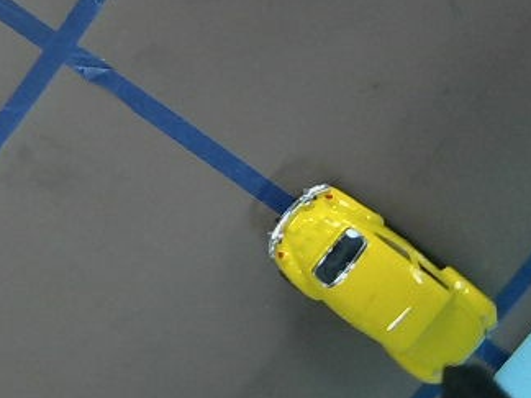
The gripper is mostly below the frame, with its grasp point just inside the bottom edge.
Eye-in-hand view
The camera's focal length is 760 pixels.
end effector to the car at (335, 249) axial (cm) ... 16.0
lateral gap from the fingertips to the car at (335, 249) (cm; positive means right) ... +6.7
